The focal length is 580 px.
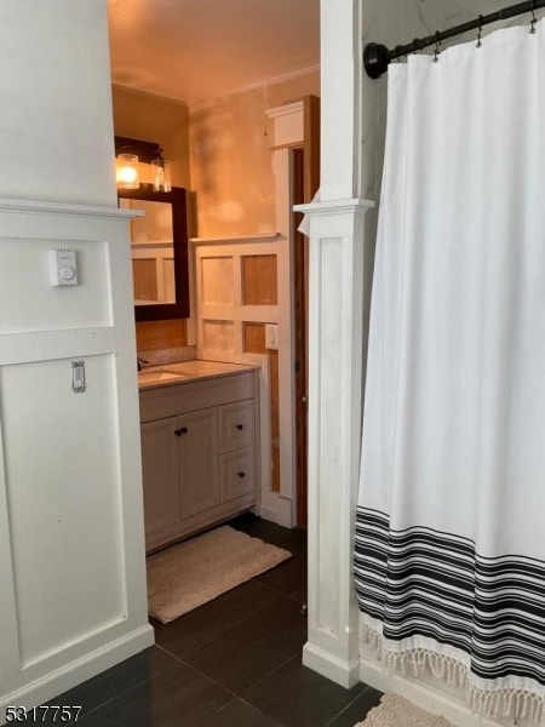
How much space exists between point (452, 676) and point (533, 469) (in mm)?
737

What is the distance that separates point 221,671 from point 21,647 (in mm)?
678

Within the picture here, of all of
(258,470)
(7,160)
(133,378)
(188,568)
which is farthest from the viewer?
(258,470)

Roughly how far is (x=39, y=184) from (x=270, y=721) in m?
1.81

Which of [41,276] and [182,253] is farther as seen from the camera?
[182,253]

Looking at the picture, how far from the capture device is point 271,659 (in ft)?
6.95

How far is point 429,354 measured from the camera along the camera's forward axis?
1.63 metres

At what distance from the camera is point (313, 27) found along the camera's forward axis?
8.22 ft

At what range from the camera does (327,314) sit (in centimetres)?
188

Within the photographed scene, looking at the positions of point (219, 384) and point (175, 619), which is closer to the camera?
point (175, 619)

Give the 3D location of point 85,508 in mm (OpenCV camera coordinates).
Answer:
(-637, 493, 1978)

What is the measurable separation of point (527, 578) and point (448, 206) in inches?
39.2

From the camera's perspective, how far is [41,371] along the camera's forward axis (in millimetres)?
1831

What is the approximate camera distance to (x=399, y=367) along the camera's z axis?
1.68 meters

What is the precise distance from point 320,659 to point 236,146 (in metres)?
2.63

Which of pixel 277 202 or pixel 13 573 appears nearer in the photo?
pixel 13 573

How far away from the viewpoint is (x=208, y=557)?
2.85 metres

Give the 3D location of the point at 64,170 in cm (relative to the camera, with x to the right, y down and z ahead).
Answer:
(-66, -61, 185)

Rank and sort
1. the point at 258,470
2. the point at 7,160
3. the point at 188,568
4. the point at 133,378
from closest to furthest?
the point at 7,160, the point at 133,378, the point at 188,568, the point at 258,470

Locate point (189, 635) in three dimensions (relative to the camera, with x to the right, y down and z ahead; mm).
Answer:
(-322, 1057, 2258)

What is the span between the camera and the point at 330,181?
71.6 inches

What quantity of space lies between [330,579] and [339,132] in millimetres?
1460

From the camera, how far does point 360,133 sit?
1.75 meters
